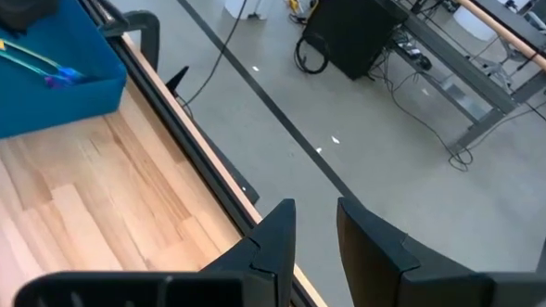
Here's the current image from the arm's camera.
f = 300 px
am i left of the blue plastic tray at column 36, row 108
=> no
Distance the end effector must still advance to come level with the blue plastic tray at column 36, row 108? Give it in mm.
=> 239
